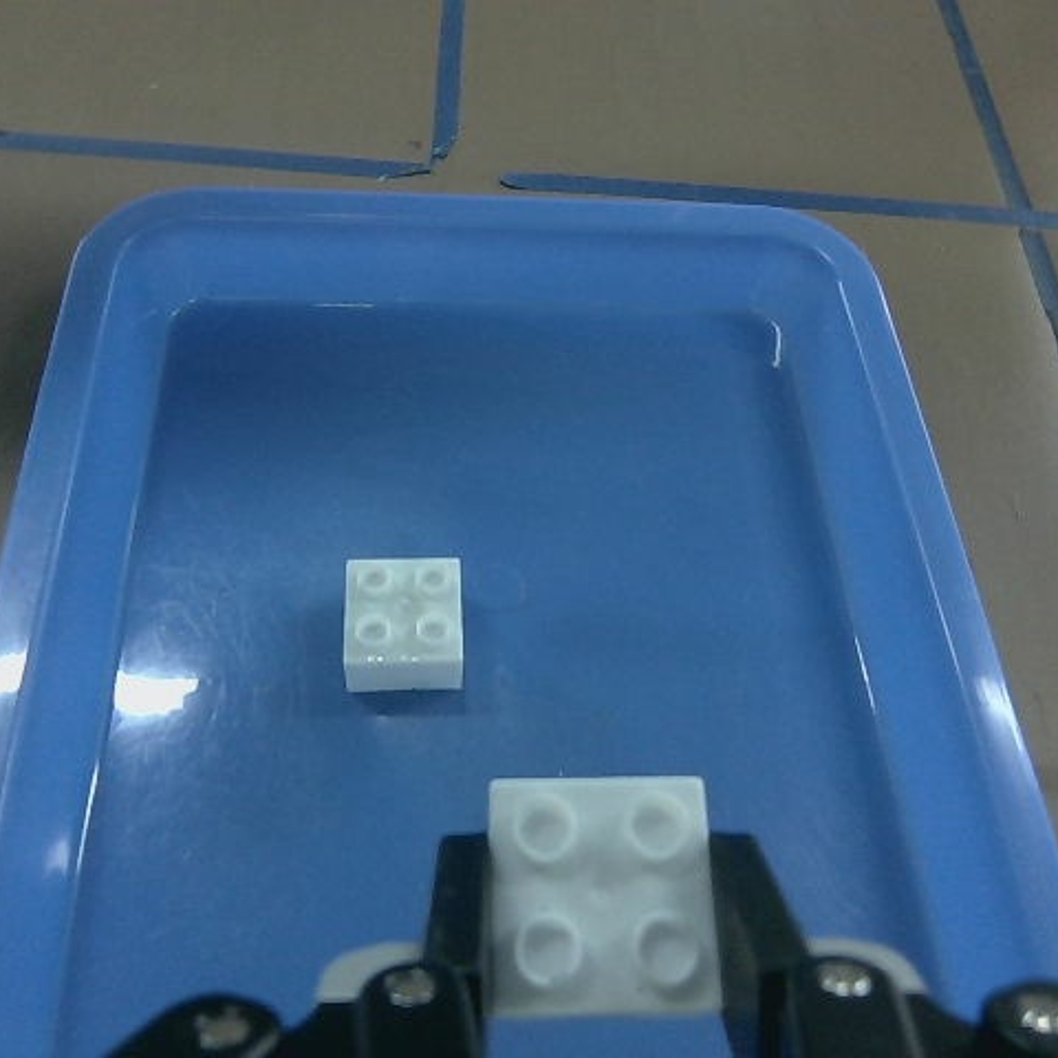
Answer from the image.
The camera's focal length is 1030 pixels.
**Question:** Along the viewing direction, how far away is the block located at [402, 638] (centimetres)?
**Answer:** ~27.5 centimetres.

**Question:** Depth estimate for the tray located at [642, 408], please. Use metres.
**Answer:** ~0.347 metres.

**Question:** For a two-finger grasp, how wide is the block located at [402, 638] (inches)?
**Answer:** ~1.2 inches.

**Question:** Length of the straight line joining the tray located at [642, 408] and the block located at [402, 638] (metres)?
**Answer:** ~0.124 metres.

